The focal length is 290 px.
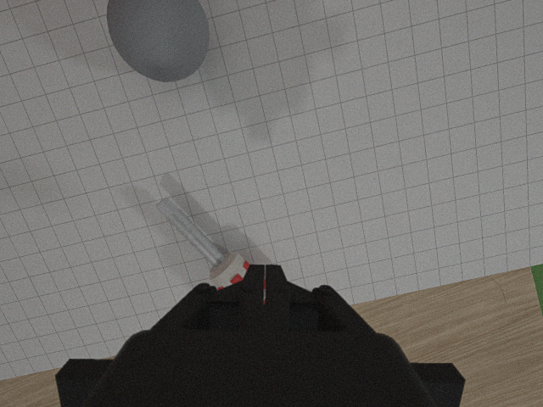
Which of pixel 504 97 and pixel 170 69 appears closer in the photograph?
pixel 170 69

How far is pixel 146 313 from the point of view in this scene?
20.7 centimetres

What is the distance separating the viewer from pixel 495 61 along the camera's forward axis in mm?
167

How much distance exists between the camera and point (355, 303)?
206 millimetres

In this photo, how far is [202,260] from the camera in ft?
0.646

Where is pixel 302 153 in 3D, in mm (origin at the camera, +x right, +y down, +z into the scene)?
(19, -31, 179)

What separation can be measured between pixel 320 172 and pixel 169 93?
0.103 metres

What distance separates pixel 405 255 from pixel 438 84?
109 mm

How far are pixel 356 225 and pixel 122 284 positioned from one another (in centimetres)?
16.6

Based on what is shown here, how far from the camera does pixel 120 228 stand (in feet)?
0.627

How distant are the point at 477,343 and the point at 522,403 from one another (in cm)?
7.2

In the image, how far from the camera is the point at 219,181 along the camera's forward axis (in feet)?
0.602

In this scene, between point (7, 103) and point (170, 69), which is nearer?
point (170, 69)

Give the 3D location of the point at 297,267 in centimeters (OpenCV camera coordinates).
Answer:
(1.8, 4.4, 19.8)

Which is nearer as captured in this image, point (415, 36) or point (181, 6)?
point (181, 6)

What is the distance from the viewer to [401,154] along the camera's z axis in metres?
0.180

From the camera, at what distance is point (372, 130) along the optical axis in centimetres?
17.6
